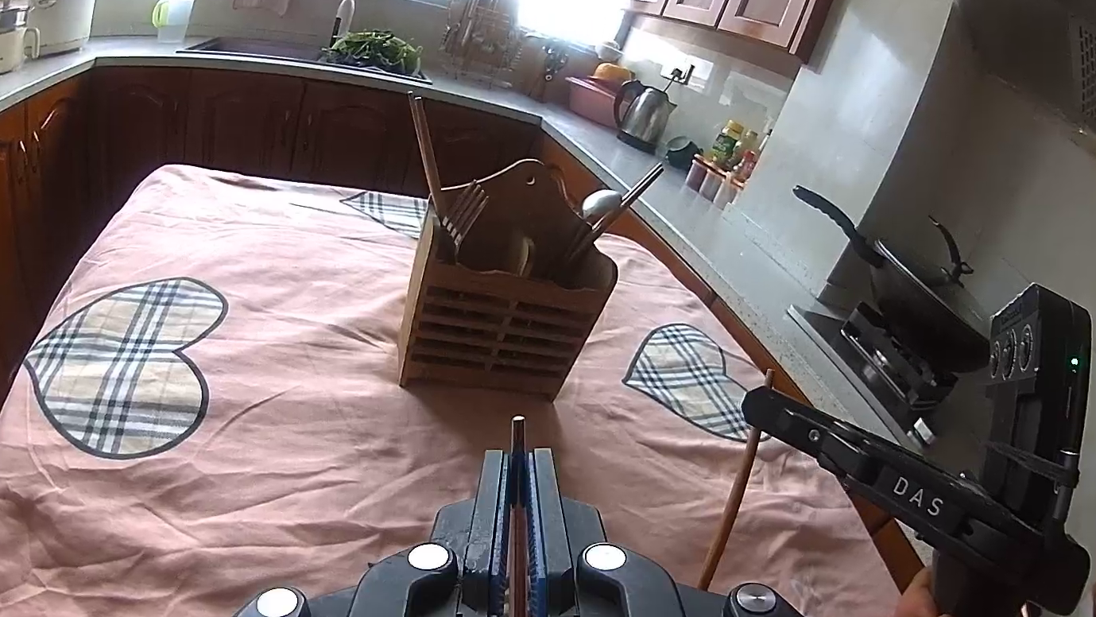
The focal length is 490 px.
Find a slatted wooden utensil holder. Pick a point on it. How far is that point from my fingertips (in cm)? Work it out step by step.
Where the fingertips would meet: pixel (511, 466), depth ≈ 13.1 cm
Slatted wooden utensil holder: pixel (497, 331), depth ≈ 37.7 cm
Ahead = object depth - fingertip depth = 37.7 - 13.1 = 24.6 cm
Right of the fingertips ≈ -1.0 cm
Down from the fingertips ≈ -4.0 cm
Straight-line distance = sqrt(ahead^2 + right^2 + down^2) = sqrt(24.6^2 + (-1.0)^2 + (-4.0)^2) = 24.9 cm
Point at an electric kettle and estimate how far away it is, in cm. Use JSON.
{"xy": [644, 108], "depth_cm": 148.7}
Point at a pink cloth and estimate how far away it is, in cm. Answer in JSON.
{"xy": [184, 536], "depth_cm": 21.8}
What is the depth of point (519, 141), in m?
1.428
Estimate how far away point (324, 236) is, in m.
0.526
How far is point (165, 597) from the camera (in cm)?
18.6
